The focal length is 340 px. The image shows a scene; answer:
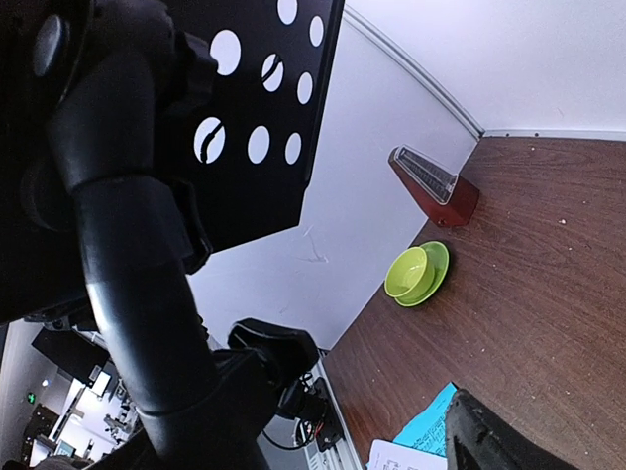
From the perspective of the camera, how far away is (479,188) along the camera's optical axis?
2.177 feet

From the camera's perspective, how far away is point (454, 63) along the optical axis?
623mm

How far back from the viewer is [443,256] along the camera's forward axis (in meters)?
0.62

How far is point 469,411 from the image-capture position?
0.08 m

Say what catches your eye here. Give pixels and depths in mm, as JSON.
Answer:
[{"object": "pole", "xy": [147, 285], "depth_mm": 52}]

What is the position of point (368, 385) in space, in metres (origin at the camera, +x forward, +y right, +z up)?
(0.617, 0.110, -0.298)

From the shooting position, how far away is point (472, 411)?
0.255 ft

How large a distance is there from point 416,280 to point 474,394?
0.936ft

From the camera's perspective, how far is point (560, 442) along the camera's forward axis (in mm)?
258

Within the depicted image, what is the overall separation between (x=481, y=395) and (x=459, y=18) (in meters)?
0.62

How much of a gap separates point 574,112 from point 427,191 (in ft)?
1.11

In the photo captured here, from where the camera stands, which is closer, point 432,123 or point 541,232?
point 541,232

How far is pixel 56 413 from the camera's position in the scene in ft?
9.23

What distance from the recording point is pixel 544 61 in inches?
16.48

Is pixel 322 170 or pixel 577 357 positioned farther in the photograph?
pixel 322 170

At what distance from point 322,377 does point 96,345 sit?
2.244ft

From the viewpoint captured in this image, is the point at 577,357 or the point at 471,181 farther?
the point at 471,181

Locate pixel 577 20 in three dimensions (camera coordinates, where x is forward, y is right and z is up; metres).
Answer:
(0.294, 0.365, 0.296)
